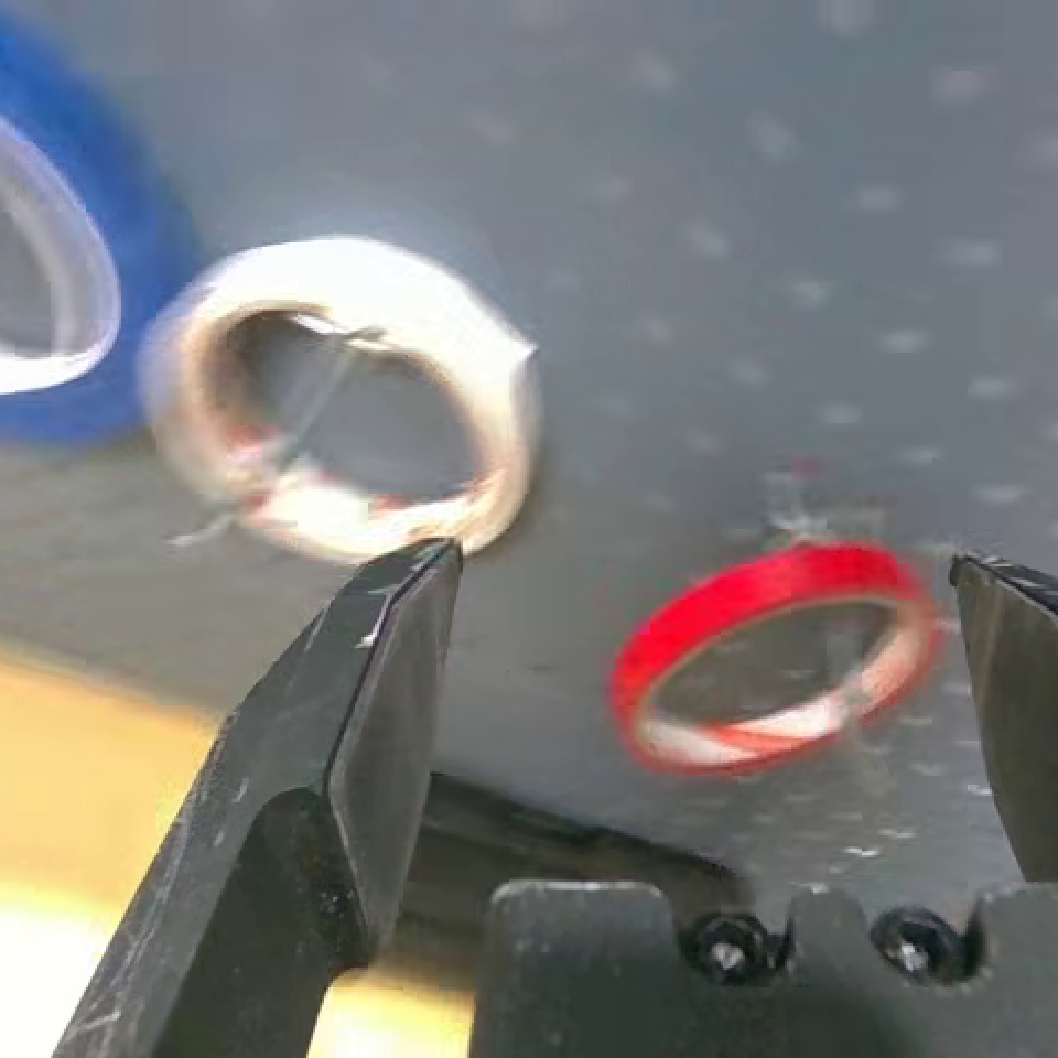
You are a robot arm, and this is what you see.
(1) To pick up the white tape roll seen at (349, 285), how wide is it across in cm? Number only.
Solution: 9.5
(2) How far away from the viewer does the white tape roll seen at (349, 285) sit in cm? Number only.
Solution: 19.0
